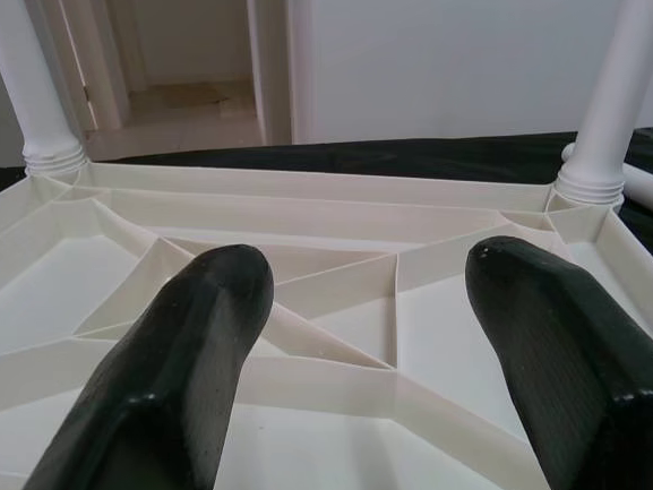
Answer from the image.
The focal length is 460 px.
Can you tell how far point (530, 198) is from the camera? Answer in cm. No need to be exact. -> approximately 39 centimetres
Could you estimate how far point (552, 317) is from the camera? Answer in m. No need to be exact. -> approximately 0.07 metres
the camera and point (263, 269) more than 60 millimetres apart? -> yep
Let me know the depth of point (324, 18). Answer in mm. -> approximately 669 millimetres
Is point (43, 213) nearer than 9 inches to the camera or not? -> nope
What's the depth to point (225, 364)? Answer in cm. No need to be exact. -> approximately 8 centimetres
